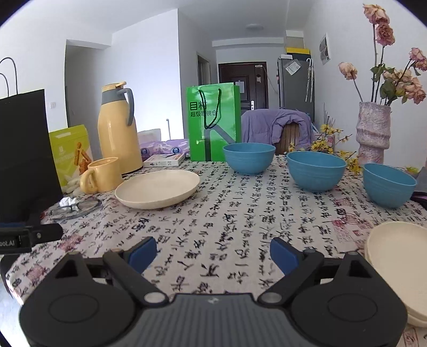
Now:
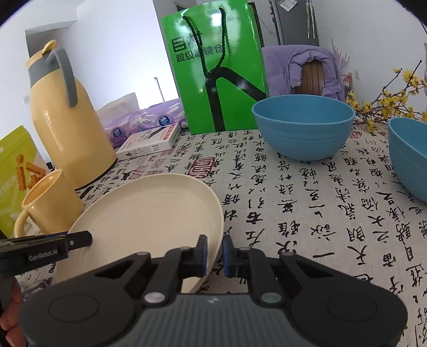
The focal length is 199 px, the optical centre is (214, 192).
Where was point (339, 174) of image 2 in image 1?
[262, 180]
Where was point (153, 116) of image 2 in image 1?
[169, 146]
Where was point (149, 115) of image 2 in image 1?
[167, 145]
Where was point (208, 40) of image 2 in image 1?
[209, 107]
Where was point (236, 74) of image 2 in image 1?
[221, 129]
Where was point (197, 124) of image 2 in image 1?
[195, 155]
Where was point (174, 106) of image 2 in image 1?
[184, 142]
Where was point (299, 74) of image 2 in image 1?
[279, 133]
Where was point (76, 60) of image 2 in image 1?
[101, 84]
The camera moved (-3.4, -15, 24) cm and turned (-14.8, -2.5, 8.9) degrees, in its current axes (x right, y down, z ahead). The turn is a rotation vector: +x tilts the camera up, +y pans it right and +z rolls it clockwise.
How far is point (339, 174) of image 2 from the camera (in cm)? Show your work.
Same point in image 1: (262, 180)
Lens distortion: too large to triangulate
Depth ≈ 21.6 cm
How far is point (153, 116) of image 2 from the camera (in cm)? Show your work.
Same point in image 1: (169, 146)
Lens distortion: too large to triangulate
Depth ≈ 42.4 cm
